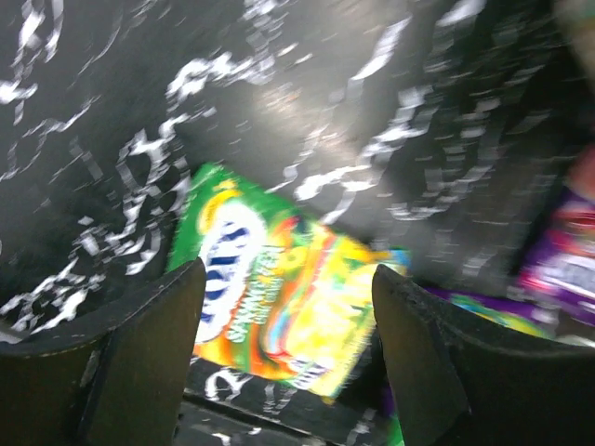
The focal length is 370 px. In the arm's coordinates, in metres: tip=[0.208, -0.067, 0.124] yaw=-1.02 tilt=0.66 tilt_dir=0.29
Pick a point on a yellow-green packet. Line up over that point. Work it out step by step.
Yellow-green packet: pixel (279, 297)
Going straight down, the gripper lands at: (262, 223)
Gap right in the image ≈ 0.008 m
Gap up in the image ≈ -0.048 m
Image right, in the arm's axes = (cos(yaw), sin(yaw)) = (cos(-1.02), sin(-1.02)) = (0.523, -0.852)
Image up, in the arm's axes = (-sin(yaw), cos(yaw)) = (0.852, 0.523)
Move = gap right · image right + gap up · image up = 0.008 · (0.523, -0.852) + (-0.048) · (0.852, 0.523) = (-0.037, -0.032) m
Goal = tip + move = (0.208, -0.067) + (-0.037, -0.032) = (0.171, -0.099) m
Distance to move = √((-0.037)² + (-0.032)²) = 0.049 m
Lined up already (within 0.02 m)? 0.049 ≥ 0.02, so no
